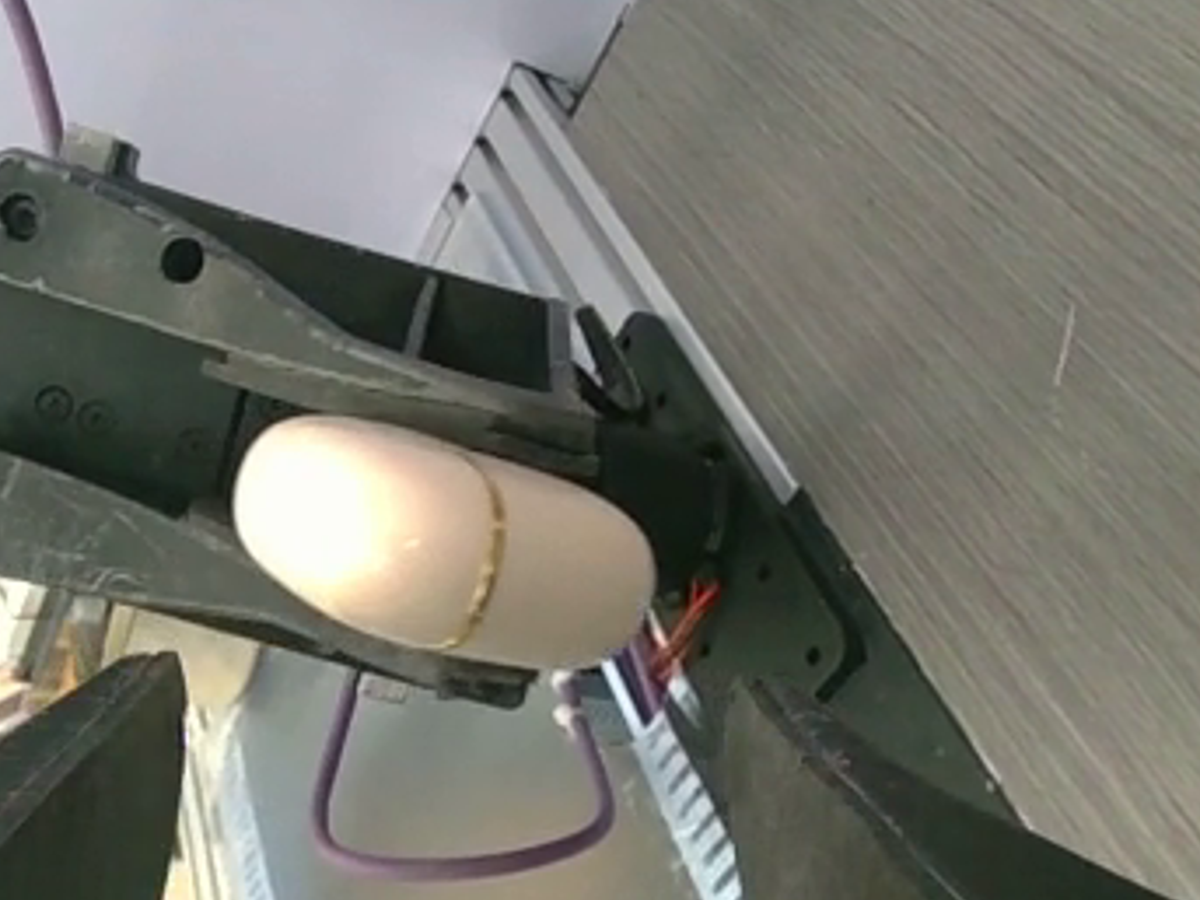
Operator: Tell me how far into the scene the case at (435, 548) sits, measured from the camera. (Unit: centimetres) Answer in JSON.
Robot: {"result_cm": 15.0}
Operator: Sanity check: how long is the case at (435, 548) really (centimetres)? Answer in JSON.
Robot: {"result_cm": 5.2}
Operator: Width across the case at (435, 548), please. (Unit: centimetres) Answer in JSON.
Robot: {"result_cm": 2.3}
